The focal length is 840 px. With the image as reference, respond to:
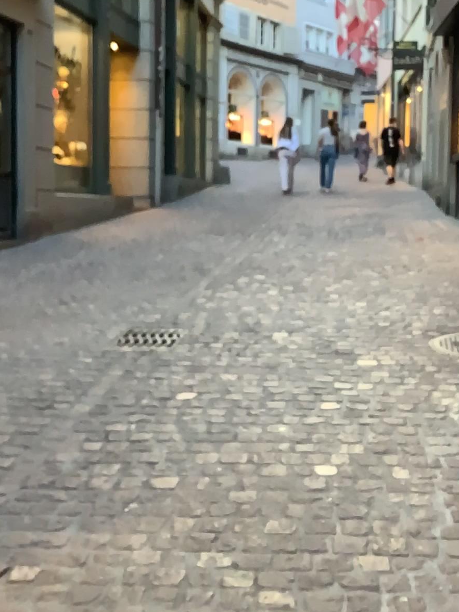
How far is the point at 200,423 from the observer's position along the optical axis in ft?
11.6

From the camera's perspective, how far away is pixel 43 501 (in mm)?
2854

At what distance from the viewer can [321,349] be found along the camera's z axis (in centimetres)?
466

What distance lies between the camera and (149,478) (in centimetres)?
302

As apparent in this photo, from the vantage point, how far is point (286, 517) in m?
2.69

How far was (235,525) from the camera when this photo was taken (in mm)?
2647

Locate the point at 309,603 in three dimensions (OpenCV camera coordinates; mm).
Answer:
(208, 762, 2215)

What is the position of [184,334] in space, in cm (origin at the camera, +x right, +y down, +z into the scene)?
(-26, 16, 502)

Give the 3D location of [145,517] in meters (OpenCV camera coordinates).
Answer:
(-0.26, 0.66, 2.72)

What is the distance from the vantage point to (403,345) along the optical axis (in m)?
4.73

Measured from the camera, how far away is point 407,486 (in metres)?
2.88

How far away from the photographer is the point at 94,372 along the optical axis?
4.24 meters
